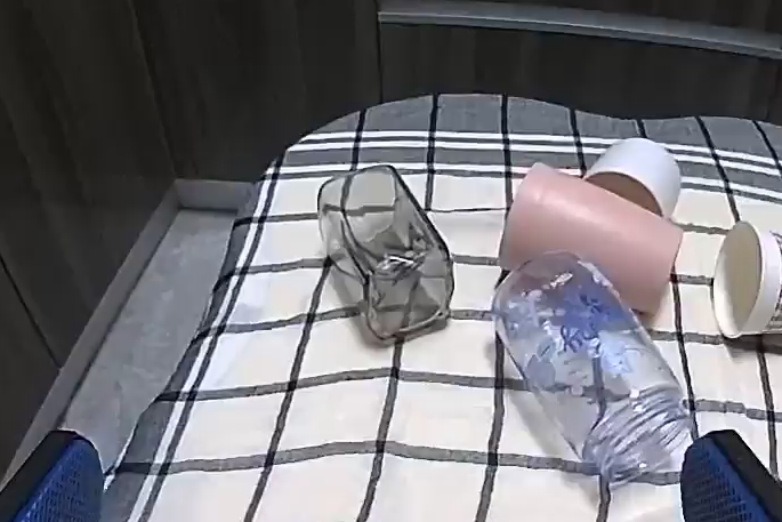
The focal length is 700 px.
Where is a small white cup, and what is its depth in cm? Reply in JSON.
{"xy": [776, 283], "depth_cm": 37.6}
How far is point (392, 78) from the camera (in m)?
1.032
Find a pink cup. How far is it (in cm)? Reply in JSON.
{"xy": [561, 211], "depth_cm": 42.2}
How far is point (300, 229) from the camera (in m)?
0.516
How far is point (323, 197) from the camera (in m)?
0.453
